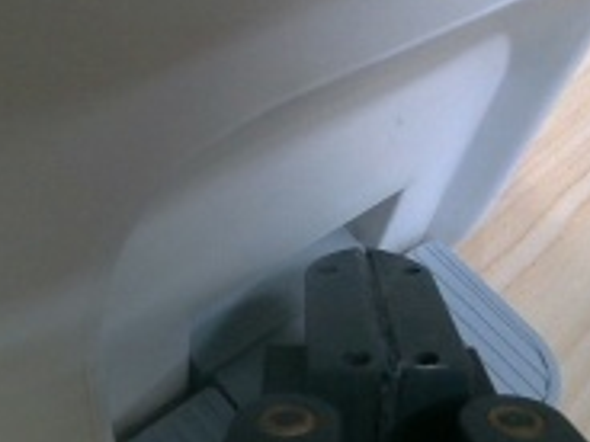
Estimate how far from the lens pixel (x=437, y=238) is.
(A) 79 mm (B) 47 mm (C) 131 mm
(C) 131 mm
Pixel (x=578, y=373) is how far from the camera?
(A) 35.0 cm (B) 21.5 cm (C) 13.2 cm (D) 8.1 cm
(C) 13.2 cm
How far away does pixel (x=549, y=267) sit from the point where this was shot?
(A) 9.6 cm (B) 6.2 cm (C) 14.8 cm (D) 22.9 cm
(C) 14.8 cm
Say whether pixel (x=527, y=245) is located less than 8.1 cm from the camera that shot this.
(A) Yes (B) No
(B) No
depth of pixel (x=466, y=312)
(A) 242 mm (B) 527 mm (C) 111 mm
(C) 111 mm
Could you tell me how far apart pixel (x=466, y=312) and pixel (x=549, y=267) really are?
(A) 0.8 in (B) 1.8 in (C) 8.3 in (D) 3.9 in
(B) 1.8 in
